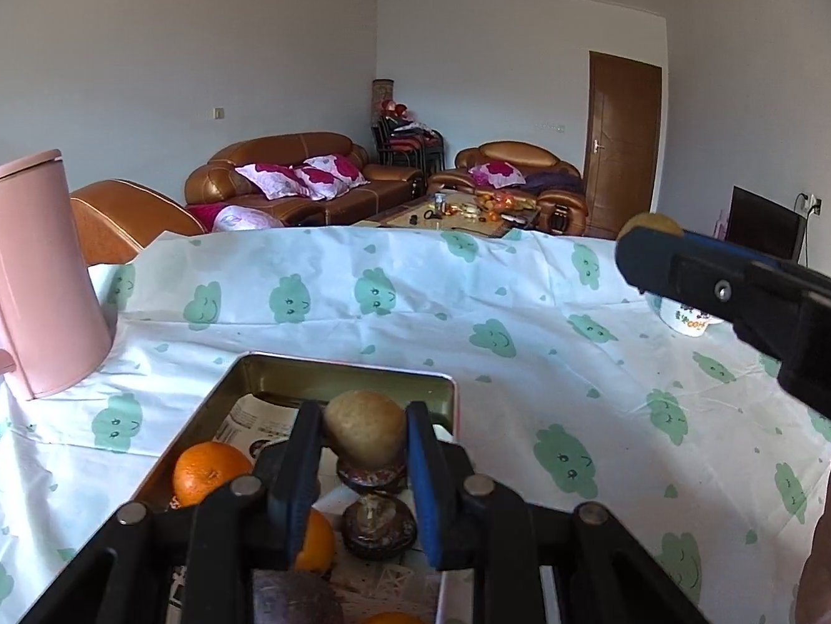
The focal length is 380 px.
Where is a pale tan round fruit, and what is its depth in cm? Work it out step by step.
Pixel: (365, 424)
Edges: (326, 429), (405, 429)
Span in the image = 405 - 326 = 79 px
Physical span ~ 2.3 cm
Distance from the camera = focal length * physical span / span in the image = 380 * 2.3 / 79 = 11.1 cm
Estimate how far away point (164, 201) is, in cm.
115.7
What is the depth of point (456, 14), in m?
3.350
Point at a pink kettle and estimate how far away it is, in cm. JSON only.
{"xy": [38, 305], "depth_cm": 24.6}
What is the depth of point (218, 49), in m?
2.246
